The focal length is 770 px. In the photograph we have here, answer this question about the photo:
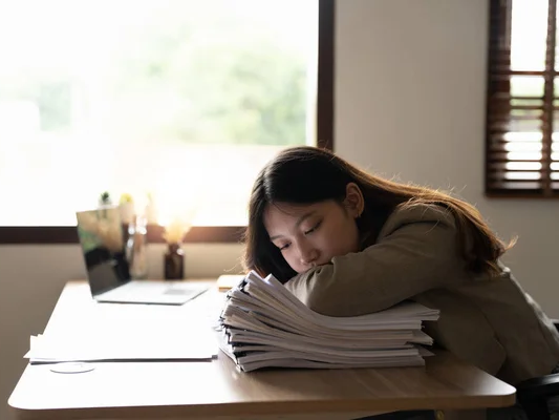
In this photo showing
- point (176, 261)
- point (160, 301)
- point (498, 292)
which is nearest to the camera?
point (498, 292)

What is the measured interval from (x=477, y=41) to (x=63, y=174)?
1.47 m

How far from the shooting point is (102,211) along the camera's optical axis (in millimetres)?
2295

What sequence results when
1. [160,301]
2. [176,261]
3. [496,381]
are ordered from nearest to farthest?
[496,381] < [160,301] < [176,261]

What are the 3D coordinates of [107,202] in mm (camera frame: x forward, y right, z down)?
(2445, -546, -25)

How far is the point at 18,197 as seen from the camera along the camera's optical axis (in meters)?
2.64

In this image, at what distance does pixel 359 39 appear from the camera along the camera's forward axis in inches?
99.2

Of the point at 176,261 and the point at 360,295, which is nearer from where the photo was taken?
the point at 360,295

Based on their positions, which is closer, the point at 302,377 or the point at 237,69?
the point at 302,377

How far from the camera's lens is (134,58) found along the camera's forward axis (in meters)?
2.67

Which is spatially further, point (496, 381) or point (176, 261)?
point (176, 261)

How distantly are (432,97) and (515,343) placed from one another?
4.17 ft

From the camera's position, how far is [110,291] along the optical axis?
218cm

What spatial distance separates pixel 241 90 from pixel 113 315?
1.15 meters

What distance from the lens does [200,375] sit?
121 centimetres

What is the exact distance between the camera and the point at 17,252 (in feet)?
8.10

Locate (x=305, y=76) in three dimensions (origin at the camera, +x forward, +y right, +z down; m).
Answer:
(2.73, 0.09, -0.48)

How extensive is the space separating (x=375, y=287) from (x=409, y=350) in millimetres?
122

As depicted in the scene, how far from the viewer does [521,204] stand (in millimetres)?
2599

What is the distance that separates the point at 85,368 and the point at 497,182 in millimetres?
1727

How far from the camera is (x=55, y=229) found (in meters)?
2.47

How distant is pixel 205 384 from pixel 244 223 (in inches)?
57.2

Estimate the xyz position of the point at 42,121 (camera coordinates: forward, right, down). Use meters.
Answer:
(2.64, -0.81, -0.30)
